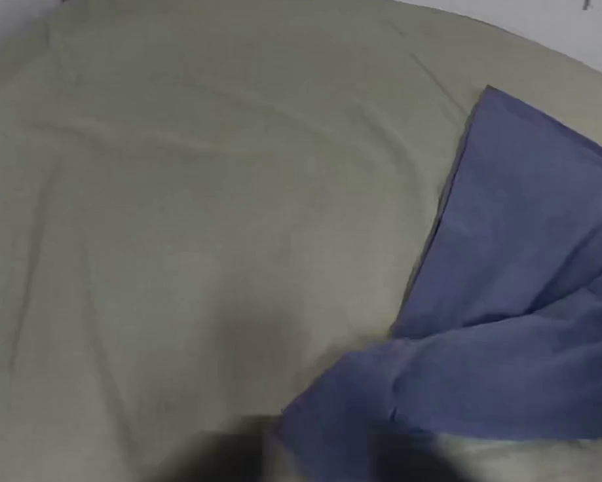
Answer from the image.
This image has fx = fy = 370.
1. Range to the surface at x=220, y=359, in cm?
It's about 17 centimeters away.
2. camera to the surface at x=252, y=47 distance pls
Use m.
It's 0.38 meters away.
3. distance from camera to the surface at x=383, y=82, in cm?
That's 35 centimeters.
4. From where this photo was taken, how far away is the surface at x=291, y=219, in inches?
9 inches or so.
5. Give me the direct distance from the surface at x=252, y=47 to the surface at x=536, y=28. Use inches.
Roughly 39 inches in a straight line.
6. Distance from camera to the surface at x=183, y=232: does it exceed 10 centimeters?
yes
